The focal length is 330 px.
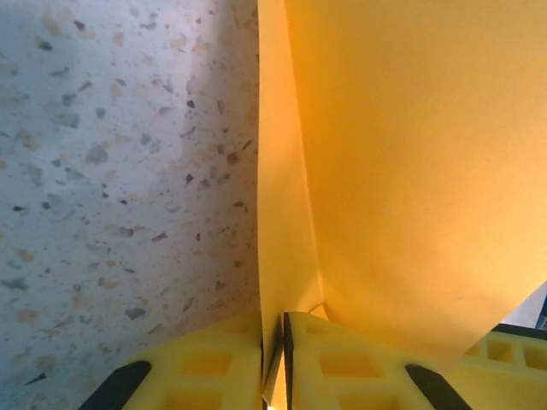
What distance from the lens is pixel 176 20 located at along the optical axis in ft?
0.204

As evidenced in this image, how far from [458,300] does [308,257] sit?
4.3 centimetres

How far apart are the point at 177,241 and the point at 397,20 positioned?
6.7 cm

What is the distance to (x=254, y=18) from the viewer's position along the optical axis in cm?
7.2

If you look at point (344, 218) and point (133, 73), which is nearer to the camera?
point (133, 73)

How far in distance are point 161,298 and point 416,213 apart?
0.066 meters

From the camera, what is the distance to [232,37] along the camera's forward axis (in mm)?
70

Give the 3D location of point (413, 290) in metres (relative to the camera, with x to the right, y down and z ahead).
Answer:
(0.040, 0.025, 0.095)

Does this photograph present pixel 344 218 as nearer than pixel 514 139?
No

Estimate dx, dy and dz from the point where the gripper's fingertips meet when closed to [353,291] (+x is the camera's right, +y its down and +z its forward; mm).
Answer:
(24, -7, 10)

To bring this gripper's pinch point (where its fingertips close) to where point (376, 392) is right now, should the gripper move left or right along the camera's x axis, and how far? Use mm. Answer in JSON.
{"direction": "right", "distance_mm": 16}

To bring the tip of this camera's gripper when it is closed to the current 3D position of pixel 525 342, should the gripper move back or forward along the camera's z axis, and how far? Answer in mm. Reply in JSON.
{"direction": "forward", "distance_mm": 18}

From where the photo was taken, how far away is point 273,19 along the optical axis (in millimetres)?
73

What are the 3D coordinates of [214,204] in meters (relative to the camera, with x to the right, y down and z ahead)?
(-0.014, 0.000, 0.078)

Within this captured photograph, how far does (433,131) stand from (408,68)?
0.050 ft

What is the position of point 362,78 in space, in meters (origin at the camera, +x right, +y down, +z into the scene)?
(0.020, -0.029, 0.075)

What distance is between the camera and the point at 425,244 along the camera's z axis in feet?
0.289

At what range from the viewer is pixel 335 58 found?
75mm

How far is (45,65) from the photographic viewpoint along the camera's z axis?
5.2 cm

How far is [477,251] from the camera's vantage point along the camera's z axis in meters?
0.084

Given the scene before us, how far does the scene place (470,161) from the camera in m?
0.076

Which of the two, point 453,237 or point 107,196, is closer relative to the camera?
point 107,196

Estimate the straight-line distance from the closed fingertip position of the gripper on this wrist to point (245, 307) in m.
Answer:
0.010

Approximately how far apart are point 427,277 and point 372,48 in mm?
61

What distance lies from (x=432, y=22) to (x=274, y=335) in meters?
0.079
